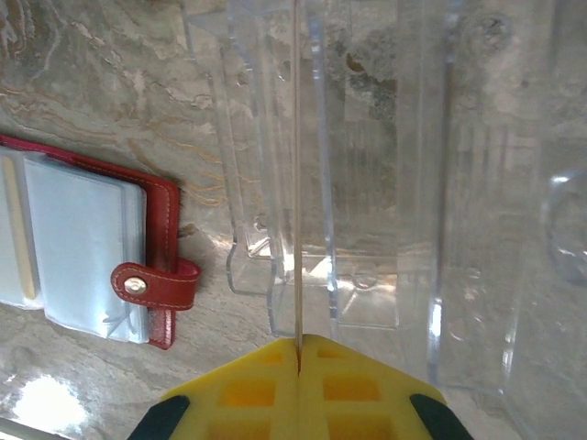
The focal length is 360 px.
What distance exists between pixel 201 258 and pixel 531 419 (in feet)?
0.571

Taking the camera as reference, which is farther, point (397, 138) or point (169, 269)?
point (169, 269)

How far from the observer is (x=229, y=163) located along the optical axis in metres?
0.158

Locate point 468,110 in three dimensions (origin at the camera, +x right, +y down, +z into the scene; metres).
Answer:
(0.062, -0.039, 0.126)

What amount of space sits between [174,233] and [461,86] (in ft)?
0.453

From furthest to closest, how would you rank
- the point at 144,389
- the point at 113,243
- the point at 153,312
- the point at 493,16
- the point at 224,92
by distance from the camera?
the point at 144,389 → the point at 153,312 → the point at 113,243 → the point at 224,92 → the point at 493,16

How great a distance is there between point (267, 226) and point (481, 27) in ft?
0.362

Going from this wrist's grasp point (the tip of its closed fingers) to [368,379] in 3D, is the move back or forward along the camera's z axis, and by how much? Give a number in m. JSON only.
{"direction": "back", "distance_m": 0.023}

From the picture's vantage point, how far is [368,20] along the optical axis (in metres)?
0.125

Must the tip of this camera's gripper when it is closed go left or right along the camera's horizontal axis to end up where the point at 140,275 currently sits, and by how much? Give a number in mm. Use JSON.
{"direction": "left", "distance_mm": 71}

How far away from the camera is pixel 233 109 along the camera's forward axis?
149mm

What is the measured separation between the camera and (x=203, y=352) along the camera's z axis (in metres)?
0.205

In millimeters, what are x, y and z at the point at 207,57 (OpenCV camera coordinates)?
(-35, -66, 144)

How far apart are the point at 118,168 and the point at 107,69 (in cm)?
4.4

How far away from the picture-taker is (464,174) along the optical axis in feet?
0.441

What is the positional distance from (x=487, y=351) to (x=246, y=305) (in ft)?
0.377

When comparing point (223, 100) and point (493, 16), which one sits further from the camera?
point (223, 100)

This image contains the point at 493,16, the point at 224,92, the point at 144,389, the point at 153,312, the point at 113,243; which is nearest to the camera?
the point at 493,16

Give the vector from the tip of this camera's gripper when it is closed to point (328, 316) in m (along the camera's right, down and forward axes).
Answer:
(0.015, 0.011, 0.080)

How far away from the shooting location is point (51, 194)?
0.171 m

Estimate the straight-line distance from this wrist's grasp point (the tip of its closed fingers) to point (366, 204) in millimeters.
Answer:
75

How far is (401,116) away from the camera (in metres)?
0.133

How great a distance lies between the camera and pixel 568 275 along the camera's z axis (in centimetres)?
13.8

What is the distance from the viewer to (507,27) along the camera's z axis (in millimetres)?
115

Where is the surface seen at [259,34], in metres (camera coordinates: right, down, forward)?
(-0.014, -0.071, 0.136)

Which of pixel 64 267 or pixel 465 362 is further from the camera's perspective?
pixel 64 267

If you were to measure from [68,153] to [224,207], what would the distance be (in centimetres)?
8.5
